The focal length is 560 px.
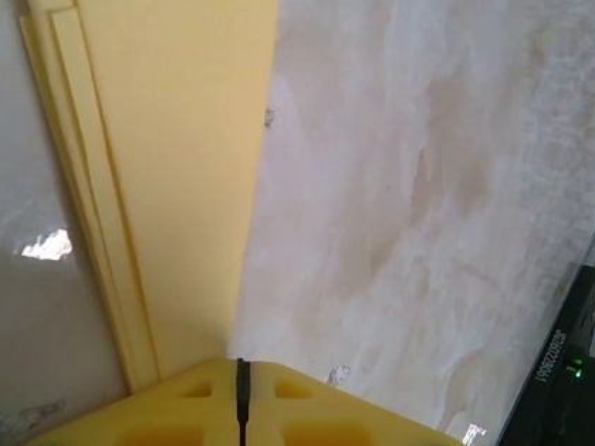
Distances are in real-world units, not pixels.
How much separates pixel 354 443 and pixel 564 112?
0.803ft

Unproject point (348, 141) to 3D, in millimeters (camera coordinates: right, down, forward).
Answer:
(10, -17, 118)

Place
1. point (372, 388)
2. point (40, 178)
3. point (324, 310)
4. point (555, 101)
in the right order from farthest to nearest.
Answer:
point (555, 101), point (372, 388), point (324, 310), point (40, 178)

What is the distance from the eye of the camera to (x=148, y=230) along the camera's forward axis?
2.98 inches

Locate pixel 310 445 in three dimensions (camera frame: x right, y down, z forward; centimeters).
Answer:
(0.1, 2.9, 7.5)

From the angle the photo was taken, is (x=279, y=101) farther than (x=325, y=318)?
No

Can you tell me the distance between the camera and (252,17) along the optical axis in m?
0.084

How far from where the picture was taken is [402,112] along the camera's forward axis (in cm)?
13.5

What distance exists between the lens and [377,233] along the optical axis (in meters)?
0.137

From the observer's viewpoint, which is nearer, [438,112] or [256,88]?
[256,88]

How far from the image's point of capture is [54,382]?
0.230 feet

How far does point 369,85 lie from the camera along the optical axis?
12.0cm

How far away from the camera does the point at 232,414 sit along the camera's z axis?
0.073 m

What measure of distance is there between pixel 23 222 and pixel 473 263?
0.550 ft

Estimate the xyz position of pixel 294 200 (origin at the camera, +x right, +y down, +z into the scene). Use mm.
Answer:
(-1, -4, 106)

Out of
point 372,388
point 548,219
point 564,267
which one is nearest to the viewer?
point 372,388

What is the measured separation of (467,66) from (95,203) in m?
0.128

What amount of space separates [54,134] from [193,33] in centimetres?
2.5

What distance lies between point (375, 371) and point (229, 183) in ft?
0.274

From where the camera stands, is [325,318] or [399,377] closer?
[325,318]

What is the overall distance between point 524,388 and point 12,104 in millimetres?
316

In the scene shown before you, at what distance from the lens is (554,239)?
0.995 ft

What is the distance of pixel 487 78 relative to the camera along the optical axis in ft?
0.587
